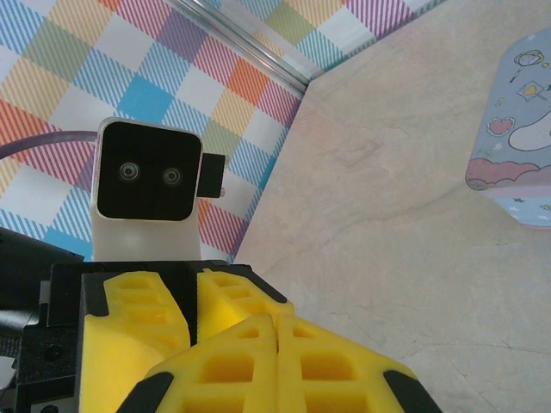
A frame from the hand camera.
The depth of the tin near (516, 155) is 216 millimetres.
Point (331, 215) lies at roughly 491 millimetres from the camera.
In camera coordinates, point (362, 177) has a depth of 469 millimetres.
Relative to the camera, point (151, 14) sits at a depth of 714 millimetres.
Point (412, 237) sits 353 millimetres from the camera.
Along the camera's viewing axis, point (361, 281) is 385 millimetres out.
